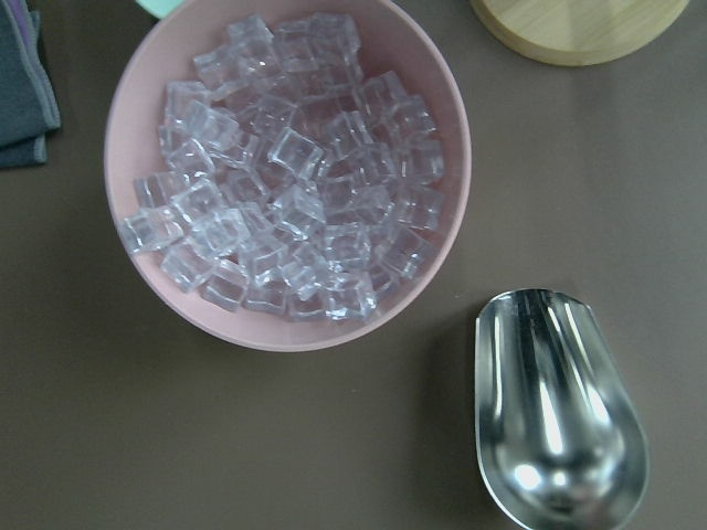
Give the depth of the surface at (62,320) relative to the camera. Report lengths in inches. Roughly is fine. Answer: about 16 inches
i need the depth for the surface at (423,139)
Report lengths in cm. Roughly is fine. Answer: about 30 centimeters
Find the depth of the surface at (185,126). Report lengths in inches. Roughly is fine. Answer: about 12 inches
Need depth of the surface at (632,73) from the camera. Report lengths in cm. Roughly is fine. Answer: about 34 centimeters
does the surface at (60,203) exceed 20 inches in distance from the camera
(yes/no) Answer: no
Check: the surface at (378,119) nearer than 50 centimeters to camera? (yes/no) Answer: yes
